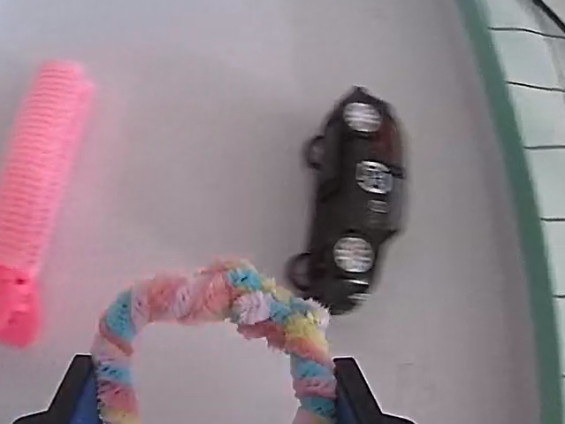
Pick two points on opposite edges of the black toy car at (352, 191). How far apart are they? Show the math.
Actual size ≈ 7.0 cm
Endpoints: (333, 316), (368, 92)
Size in the image = √((368 - 333)² + (316 - 92)²) = 227 px
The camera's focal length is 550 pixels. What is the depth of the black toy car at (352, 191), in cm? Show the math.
Distance from the camera = focal length × actual size / size in the image = 550 × 7.0 / 227 = 17.0 cm
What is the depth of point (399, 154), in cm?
16.3
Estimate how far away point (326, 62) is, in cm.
20.4
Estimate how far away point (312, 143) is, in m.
0.19
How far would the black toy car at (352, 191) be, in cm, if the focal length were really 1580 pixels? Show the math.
Distance from the camera = focal length × actual size / size in the image = 1580 × 7.0 / 227 = 48.7 cm
